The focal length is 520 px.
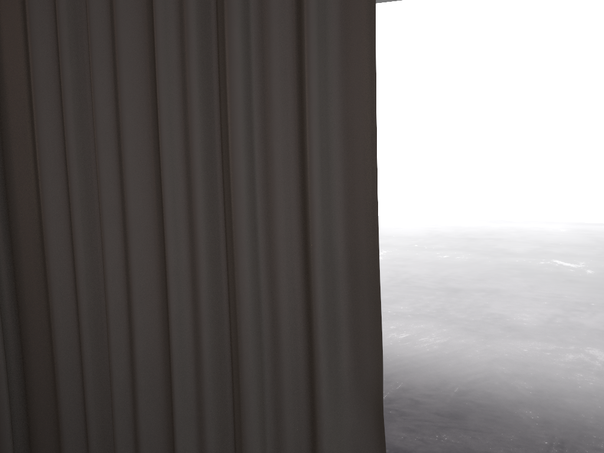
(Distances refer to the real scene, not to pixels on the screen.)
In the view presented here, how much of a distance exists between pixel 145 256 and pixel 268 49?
1.15 feet

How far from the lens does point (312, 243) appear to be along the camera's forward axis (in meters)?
0.65

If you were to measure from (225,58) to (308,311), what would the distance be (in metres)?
0.35

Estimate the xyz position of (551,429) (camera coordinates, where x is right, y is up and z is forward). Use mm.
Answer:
(899, -822, 1880)

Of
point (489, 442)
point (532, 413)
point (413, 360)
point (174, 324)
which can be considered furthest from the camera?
point (413, 360)

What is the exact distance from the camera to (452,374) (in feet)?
7.67

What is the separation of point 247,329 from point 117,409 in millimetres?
269

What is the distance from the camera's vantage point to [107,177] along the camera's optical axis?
766 mm

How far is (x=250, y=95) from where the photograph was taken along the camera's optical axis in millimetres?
679

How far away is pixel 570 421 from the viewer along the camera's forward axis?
1.93m

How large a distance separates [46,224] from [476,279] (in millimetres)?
3632

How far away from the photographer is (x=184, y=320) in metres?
0.76

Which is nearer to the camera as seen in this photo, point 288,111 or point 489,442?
point 288,111

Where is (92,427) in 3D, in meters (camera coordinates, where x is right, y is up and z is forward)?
(-0.34, -0.37, 0.84)

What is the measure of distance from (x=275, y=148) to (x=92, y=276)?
38 centimetres

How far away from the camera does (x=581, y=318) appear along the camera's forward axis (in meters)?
3.05

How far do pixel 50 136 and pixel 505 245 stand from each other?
16.8 feet

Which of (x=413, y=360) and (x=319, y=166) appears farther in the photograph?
(x=413, y=360)

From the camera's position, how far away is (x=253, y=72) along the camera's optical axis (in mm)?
679

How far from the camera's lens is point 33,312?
34.6 inches

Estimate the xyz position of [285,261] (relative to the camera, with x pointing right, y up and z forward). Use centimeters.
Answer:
(-2, -8, 69)

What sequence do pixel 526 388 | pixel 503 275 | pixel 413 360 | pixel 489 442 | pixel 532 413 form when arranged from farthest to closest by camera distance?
1. pixel 503 275
2. pixel 413 360
3. pixel 526 388
4. pixel 532 413
5. pixel 489 442

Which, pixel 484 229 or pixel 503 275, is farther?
pixel 484 229
